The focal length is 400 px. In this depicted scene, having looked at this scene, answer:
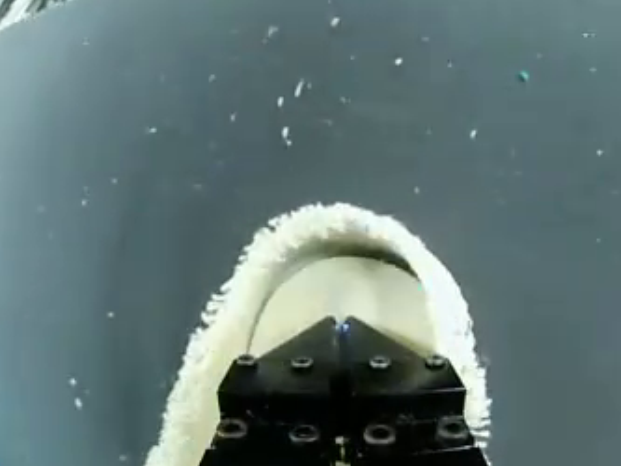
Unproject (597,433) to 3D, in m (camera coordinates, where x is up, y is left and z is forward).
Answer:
(-0.079, -0.102, 0.103)

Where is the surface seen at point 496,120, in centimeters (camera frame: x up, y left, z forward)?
(4.2, -7.1, 13.4)

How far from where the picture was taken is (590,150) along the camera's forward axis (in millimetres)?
121

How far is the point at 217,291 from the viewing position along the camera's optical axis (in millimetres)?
154

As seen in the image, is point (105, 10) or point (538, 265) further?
point (105, 10)

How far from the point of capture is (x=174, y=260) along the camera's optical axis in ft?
0.536

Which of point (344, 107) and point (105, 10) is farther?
point (105, 10)

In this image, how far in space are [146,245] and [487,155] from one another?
0.486 feet

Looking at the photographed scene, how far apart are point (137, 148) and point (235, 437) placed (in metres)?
0.154

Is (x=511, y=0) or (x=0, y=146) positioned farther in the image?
(x=0, y=146)

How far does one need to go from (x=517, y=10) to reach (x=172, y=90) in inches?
6.74

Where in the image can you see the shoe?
(207, 356)

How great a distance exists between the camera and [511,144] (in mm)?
131

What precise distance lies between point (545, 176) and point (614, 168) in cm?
3.1

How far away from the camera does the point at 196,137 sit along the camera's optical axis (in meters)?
0.171

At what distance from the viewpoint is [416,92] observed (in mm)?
145

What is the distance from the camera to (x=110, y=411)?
16.2 centimetres

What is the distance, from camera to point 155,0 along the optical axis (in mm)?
205
